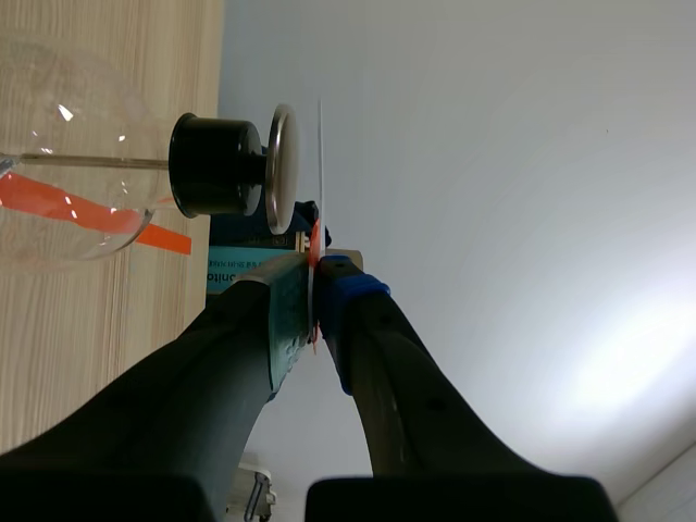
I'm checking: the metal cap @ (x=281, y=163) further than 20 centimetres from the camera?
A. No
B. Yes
A
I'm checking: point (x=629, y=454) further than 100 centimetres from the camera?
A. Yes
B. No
A
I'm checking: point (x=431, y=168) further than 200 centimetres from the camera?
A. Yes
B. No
B
